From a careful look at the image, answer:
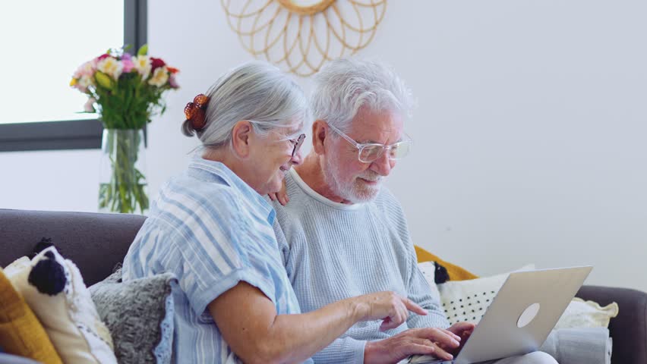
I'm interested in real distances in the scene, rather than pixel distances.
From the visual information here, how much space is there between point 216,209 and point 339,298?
52cm

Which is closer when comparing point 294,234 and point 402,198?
point 294,234

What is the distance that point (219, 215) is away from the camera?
126 cm

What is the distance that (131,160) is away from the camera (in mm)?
2623

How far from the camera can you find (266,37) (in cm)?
295

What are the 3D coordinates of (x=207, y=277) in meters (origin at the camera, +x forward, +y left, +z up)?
(1.21, 0.19, -0.16)

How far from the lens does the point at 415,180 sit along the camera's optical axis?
2.68m

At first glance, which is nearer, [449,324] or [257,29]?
[449,324]

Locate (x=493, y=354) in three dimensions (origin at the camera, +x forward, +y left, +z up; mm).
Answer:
(1562, -364, -370)

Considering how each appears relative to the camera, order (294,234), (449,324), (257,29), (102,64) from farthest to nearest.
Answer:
(257,29)
(102,64)
(449,324)
(294,234)

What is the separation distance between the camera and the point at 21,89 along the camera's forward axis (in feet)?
11.9

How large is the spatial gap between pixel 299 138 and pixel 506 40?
1285 millimetres

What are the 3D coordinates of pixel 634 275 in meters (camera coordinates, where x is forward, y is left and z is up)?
(2.34, -1.00, -0.30)

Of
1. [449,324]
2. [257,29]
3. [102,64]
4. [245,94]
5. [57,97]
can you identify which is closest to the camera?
[245,94]

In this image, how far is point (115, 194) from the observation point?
2602mm

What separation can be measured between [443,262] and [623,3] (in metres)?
1.02

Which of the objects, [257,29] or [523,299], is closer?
[523,299]

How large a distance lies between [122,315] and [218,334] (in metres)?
0.17

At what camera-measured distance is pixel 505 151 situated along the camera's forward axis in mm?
2514

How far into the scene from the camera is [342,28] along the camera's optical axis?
2789 mm

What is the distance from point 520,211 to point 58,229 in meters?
1.53

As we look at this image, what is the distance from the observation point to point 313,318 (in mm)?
1297

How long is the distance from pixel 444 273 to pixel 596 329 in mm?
464
